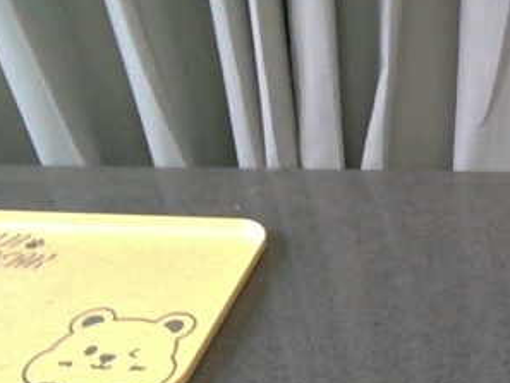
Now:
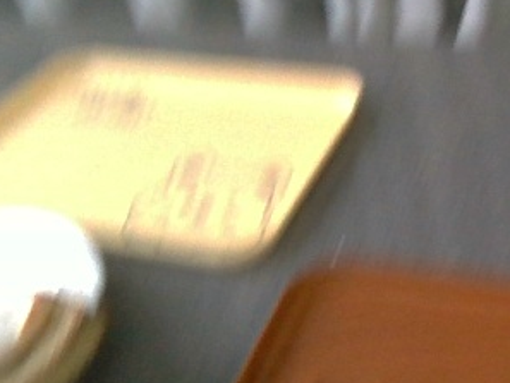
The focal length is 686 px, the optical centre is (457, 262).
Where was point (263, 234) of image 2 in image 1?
[172, 377]
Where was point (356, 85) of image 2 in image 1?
[262, 220]
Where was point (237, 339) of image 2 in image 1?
out of view
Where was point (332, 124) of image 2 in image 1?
[239, 262]
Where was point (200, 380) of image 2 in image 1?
out of view
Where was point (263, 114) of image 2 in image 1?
[169, 256]
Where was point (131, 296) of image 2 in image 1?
out of view
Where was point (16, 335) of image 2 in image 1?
out of view
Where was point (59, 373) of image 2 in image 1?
out of view
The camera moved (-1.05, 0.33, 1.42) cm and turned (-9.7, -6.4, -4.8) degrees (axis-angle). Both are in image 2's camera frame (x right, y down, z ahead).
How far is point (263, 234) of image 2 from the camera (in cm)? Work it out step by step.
In image 1: (172, 377)
Lens distortion: small
Corrected for the turn = (172, 377) rotated by (9.7, 6.4, 4.8) degrees = (257, 238)
Shift in x = 257 - 263 = -6 px, too small to triangulate
Depth ≈ 45.4 cm
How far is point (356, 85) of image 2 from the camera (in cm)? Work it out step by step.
In image 1: (262, 220)
Lens distortion: small
Corrected for the turn = (262, 220) rotated by (9.7, 6.4, 4.8) degrees = (348, 90)
Shift in x = 348 - 356 = -8 px, too small to triangulate
Depth ≈ 60.0 cm
